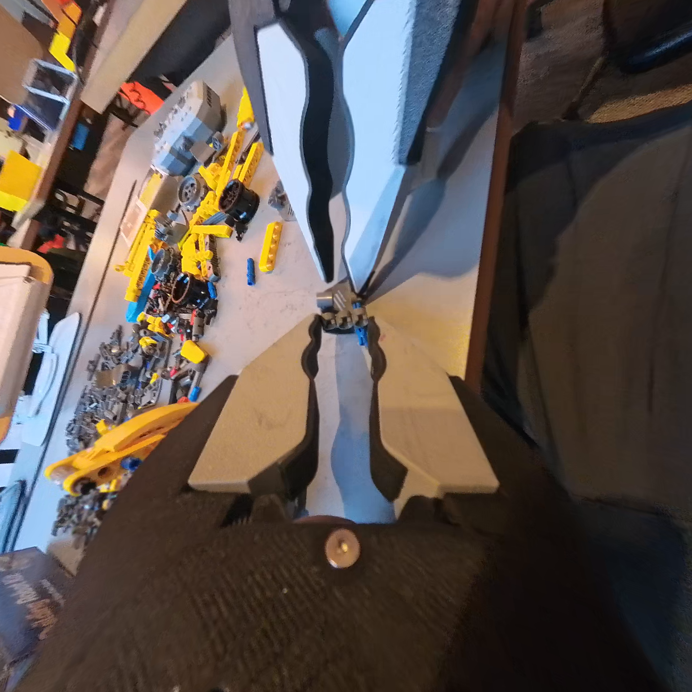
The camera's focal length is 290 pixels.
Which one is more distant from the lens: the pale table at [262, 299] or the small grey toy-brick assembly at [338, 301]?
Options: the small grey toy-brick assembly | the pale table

the pale table

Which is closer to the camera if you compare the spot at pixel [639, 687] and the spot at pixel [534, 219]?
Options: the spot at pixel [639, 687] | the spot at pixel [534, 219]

the spot at pixel [639, 687]

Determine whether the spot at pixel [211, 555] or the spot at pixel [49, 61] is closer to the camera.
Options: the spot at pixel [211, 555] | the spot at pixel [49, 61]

the spot at pixel [211, 555]

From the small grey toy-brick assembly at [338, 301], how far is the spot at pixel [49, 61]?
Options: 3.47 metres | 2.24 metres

2.24 metres

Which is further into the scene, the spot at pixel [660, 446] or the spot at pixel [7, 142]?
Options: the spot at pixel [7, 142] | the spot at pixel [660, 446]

the spot at pixel [7, 142]

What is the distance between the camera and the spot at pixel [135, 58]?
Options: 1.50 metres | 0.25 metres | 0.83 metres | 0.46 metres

0.46 metres

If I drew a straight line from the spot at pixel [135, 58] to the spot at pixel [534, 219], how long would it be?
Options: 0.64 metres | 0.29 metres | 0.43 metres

0.64 metres

